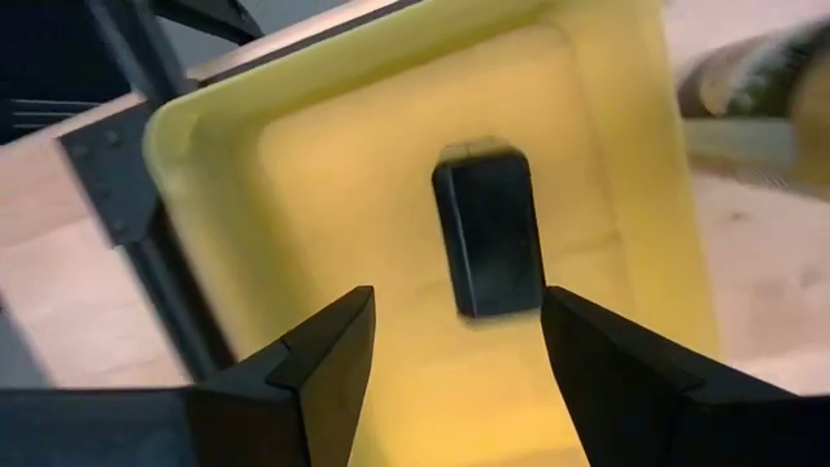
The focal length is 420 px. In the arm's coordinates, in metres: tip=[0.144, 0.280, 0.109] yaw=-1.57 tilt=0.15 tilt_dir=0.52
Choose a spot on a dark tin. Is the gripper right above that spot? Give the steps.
Dark tin: at (489, 232)
Where the gripper would land: (456, 271)
Error right in the picture: about 0.011 m
Error up in the picture: about 0.014 m
Picture right, in the arm's axes = (cos(yaw), sin(yaw)) = (cos(-1.57), sin(-1.57)) = (0.001, -1.000)
Picture up, in the arm's axes = (-sin(yaw), cos(yaw)) = (1.000, 0.001)
Move = error right * picture right + error up * picture up = 0.011 * (0.001, -1.000) + 0.014 * (1.000, 0.001) = (0.014, -0.011) m
Target = tip + move = (0.144, 0.280) + (0.014, -0.011) = (0.158, 0.269) m
Distance to move = sqrt(0.014^2 + (-0.011)^2) = 0.018 m
Lined up (within 0.02 m)? 0.018 < 0.02, so yes
